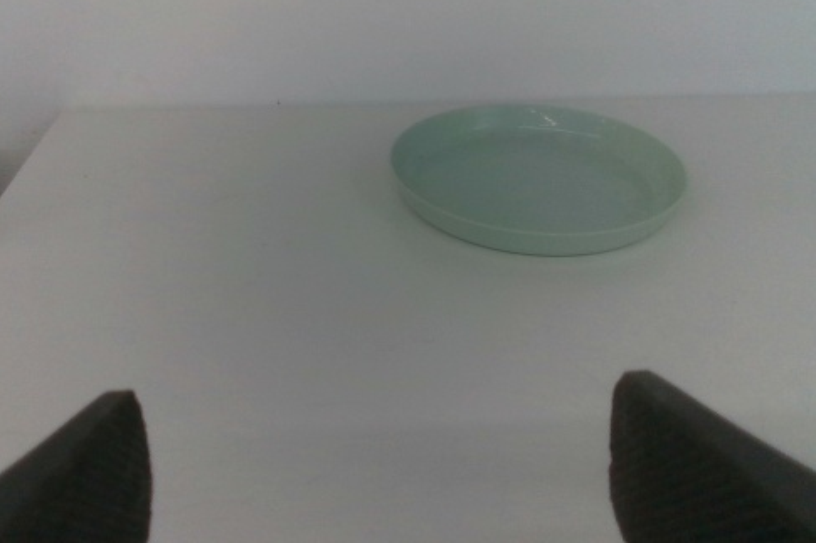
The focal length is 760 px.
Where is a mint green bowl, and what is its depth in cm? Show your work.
Position in the image: (539, 180)
Opposite edges: (399, 180), (685, 180)
Apparent size = 685 - 399 = 286 px
True size: about 17.9 cm
Distance = focal length * true size / apparent size = 760 * 17.9 / 286 = 47.6 cm
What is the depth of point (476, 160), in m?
0.54
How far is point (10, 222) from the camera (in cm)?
47.5
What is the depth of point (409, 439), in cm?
31.7
